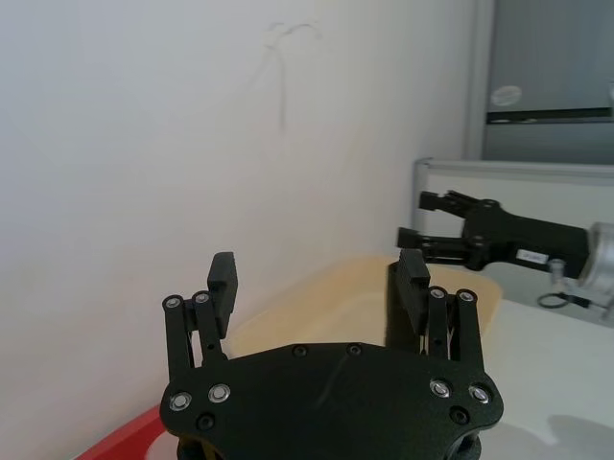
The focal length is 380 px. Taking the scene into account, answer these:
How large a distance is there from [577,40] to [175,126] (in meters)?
0.972

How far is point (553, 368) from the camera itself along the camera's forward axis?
486 mm

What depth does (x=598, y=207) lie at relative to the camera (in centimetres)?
61.4

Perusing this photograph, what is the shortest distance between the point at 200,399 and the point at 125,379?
321 millimetres

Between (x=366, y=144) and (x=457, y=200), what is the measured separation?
10.13 inches

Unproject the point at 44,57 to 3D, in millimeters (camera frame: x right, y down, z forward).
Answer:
(-188, -125, 269)

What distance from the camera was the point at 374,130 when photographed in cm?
63.3

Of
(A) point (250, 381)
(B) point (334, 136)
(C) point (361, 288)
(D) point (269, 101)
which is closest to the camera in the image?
(A) point (250, 381)

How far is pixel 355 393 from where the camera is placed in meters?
0.105

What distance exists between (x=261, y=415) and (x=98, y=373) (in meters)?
0.320

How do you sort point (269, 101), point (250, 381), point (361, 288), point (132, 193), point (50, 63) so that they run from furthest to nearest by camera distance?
point (361, 288)
point (269, 101)
point (132, 193)
point (50, 63)
point (250, 381)

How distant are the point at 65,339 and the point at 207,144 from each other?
0.223 metres

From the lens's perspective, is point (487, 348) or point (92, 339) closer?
point (92, 339)

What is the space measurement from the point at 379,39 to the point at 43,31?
47.9 centimetres

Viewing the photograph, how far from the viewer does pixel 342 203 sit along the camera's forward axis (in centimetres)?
60.0

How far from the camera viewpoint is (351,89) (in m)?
0.562

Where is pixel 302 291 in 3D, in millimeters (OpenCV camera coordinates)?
(-5, 89, 556)

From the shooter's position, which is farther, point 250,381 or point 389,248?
point 389,248

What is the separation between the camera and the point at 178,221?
38.2cm

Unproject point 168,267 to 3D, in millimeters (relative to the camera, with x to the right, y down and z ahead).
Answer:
(-141, 37, 385)

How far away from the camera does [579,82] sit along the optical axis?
87.5 cm

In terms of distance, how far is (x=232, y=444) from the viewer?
0.093 m

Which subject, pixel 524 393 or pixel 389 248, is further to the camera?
pixel 389 248
